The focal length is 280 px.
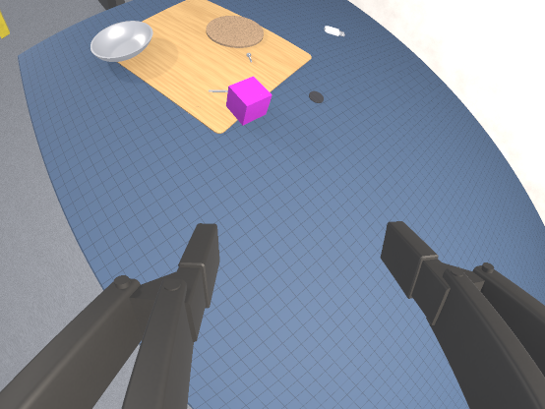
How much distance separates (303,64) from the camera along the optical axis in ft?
1.35

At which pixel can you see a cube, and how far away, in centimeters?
(248, 100), 30.9 centimeters

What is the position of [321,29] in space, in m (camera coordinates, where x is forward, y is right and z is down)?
(0.472, 0.101, -0.345)

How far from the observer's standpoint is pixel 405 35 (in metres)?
0.62

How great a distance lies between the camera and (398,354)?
11.07 inches

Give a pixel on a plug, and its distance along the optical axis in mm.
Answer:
(333,30), 467 mm

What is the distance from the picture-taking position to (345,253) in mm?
312

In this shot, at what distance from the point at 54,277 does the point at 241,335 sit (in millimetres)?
1167

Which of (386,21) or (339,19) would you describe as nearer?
(339,19)

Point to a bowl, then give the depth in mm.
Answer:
(121,40), 351 mm

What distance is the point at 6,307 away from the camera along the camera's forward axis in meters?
0.80

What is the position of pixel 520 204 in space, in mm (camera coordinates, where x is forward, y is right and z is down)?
(448, 557, 3)

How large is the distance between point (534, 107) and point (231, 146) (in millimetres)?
731

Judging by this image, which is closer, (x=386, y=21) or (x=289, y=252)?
(x=289, y=252)

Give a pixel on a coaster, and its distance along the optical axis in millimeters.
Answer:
[234,31], 405 millimeters

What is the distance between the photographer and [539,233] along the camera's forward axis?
440mm

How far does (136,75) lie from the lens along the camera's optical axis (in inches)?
13.25

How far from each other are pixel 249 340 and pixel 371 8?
34.33 inches

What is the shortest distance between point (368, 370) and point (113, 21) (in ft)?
2.21

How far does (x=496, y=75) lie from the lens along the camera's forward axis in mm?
487

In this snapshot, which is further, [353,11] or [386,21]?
[386,21]

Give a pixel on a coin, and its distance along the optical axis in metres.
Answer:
(316, 96), 0.389 metres
